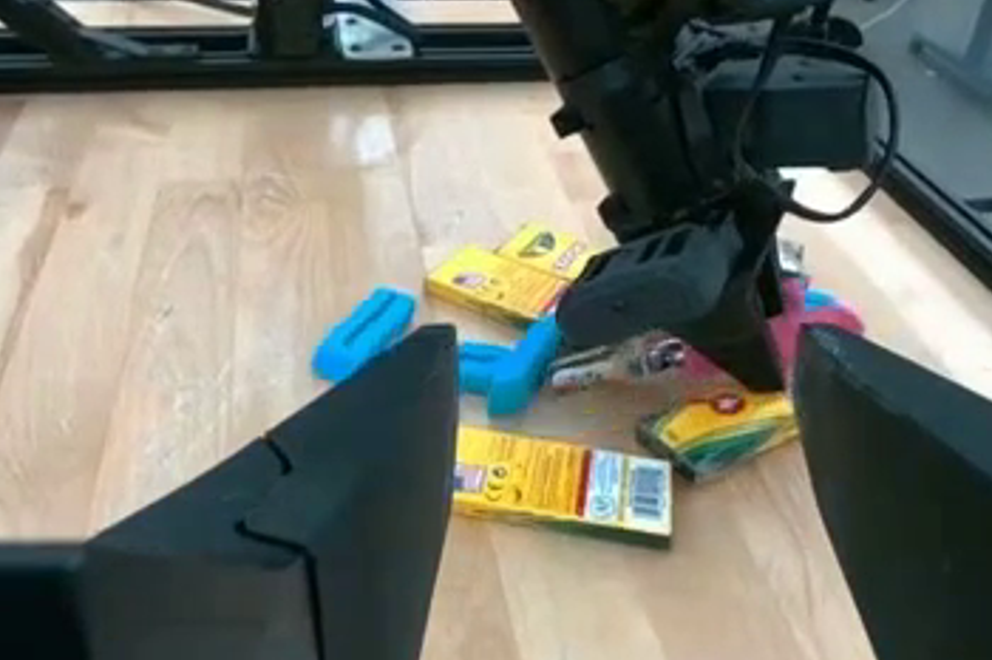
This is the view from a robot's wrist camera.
> To place the blue eraser at (367, 327) at the yellow box at (542, 482), which direction across the image would it travel, left or right?
right
> Which vertical image direction gets the gripper out of the way of the yellow box at (542, 482)?
up
> Hey, in this wrist-cam shot, is the yellow box at (542, 482) down or up from the blue eraser at (367, 327)?
down
